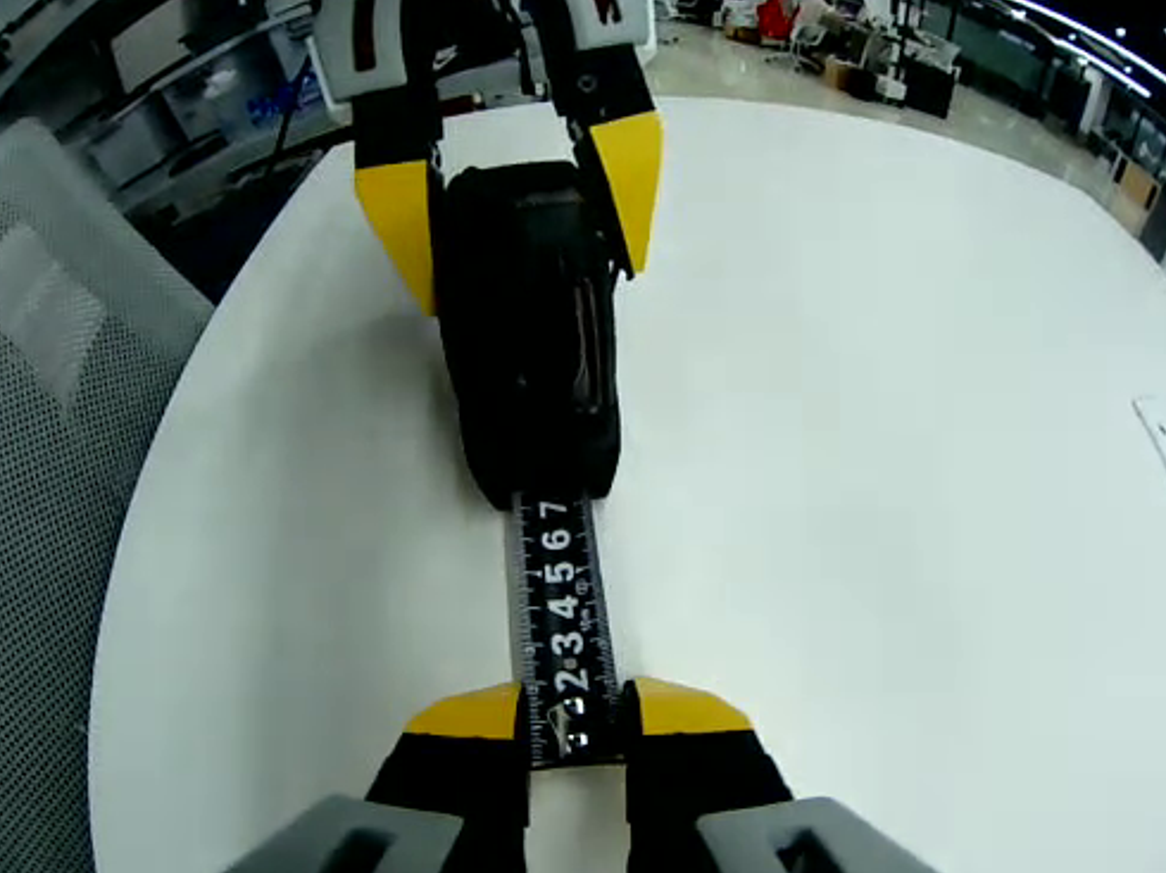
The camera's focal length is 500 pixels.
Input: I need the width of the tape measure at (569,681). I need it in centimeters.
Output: 2.4 centimeters
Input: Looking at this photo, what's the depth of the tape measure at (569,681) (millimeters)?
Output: 111 millimeters
